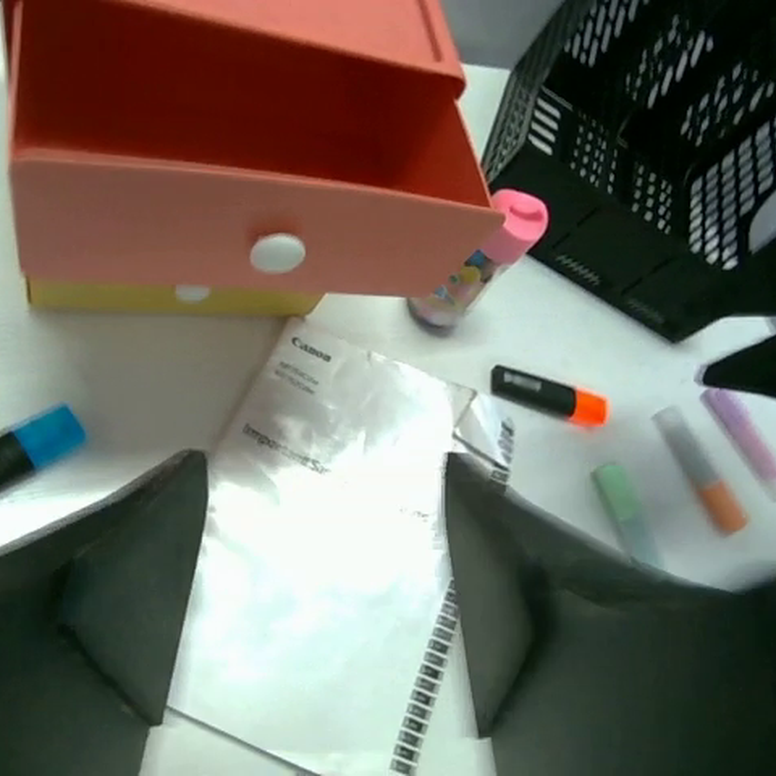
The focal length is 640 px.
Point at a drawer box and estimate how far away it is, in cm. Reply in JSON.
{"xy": [244, 144], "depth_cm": 30.7}
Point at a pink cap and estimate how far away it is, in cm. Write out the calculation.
Location: (524, 210)
Edges: (507, 264), (523, 193)
Apparent span = √((523 − 507)² + (264 − 193)²) = 73 px
True span ≈ 4.7 cm
Depth = focal length × true span / apparent span = 640 × 4.7 / 73 = 41.2 cm
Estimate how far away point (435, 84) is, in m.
0.296
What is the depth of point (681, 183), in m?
0.741
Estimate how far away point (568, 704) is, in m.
0.062
